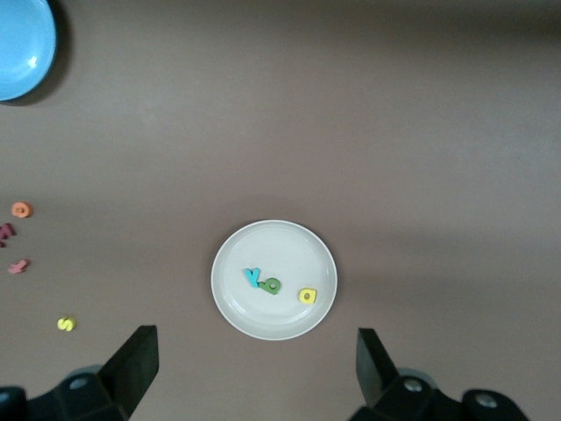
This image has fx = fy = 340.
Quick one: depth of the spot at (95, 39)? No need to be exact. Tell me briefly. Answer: Estimated at 509 millimeters.
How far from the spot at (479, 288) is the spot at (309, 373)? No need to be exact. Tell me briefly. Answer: About 314 millimeters.
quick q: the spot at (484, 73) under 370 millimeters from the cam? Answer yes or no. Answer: No
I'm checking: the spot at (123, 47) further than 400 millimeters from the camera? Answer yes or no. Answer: Yes
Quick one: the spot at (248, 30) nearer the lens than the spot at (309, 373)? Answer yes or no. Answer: Yes
